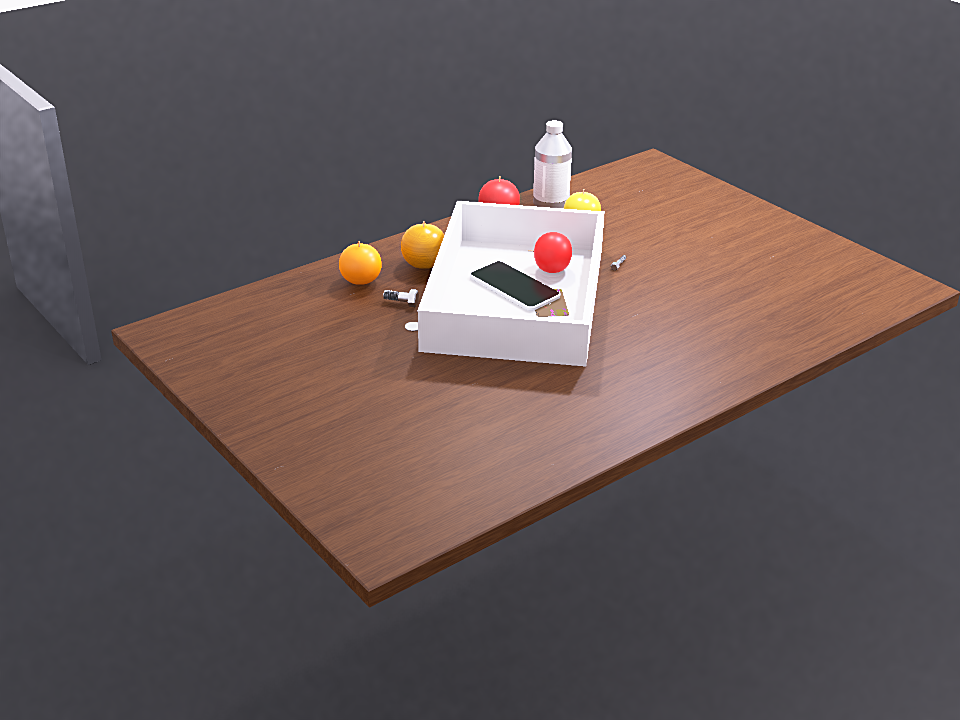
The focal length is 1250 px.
Can you tell if the phone at pixel (515, 285) is more than 500 centimetres away from the camera? Answer yes or no. Answer: no
does the camera sit more than 520 centimetres from the bottle at pixel (552, 168)
Answer yes or no. Answer: no
How far away from the viewer does the surface at (361, 68) sit in cm? A rough figure will do. Spell it out. Answer: five hundred thirty-seven centimetres
Are the camera and the surface at (632, 203) more than 560 centimetres apart? Answer yes or no. Answer: no
Estimate the distance from the camera to the bolt at pixel (403, 296). [cm] A rough figure will do. Spell it out. Answer: two hundred five centimetres
Let me check the distance from the bolt at pixel (403, 296) to the bottle at pixel (552, 168). [cm] A rough figure will do. Spell it out. Answer: forty-four centimetres
What's the depth to the surface at (530, 352) in cm? A rough figure will do. Spell it out. Answer: one hundred ninety-one centimetres
what's the gap in depth from the surface at (452, 230) to the surface at (251, 626)
[cm] A rough figure will do. Spell it out. Answer: fifty centimetres
